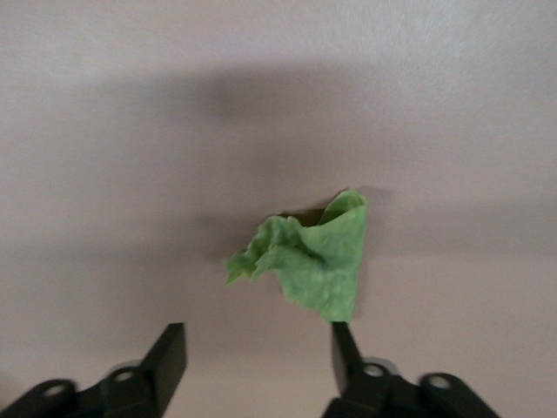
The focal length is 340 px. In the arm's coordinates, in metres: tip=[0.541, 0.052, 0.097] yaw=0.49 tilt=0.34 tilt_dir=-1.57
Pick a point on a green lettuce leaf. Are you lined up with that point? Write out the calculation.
Green lettuce leaf: pixel (314, 260)
Going straight down, the gripper lands at: (281, 252)
Gap right in the image ~ 0.023 m
Gap up in the image ~ -0.009 m
Image right, in the arm's axes = (cos(yaw), sin(yaw)) = (cos(0.49), sin(0.49)) = (0.882, 0.471)
Image up, in the arm's axes = (-sin(yaw), cos(yaw)) = (-0.471, 0.882)
Move = gap right * image right + gap up * image up = 0.023 * (0.882, 0.471) + (-0.009) * (-0.471, 0.882) = (0.025, 0.003) m
Target = tip + move = (0.541, 0.052) + (0.025, 0.003) = (0.566, 0.055) m
Distance to move = sqrt(0.025**2 + 0.003**2) = 0.025 m
Lined up (within 0.02 m)? 0.025 >= 0.02, so no
